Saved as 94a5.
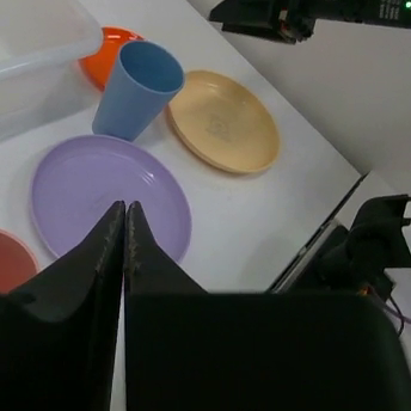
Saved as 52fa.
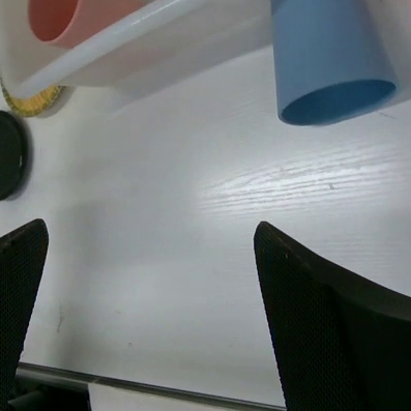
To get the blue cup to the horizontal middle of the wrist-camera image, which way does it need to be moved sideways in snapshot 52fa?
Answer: left
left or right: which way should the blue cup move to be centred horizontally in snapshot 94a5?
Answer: right
